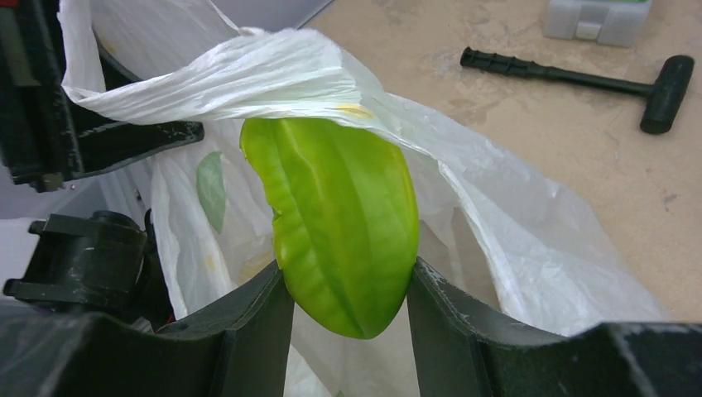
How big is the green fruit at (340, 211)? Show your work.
Real size ≈ 7.5 cm
Edges: (311, 118), (380, 333)
Size in the image = √((380 - 311)² + (333 - 118)²) = 226 px
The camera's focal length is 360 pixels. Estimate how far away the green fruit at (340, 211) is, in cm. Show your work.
Distance from the camera = focal length × real size / size in the image = 360 × 7.5 / 226 = 11.9 cm
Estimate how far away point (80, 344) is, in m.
0.034
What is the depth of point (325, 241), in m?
0.114
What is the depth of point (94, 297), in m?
0.274
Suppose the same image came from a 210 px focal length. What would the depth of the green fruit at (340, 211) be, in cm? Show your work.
Distance from the camera = focal length × real size / size in the image = 210 × 7.5 / 226 = 7.0 cm
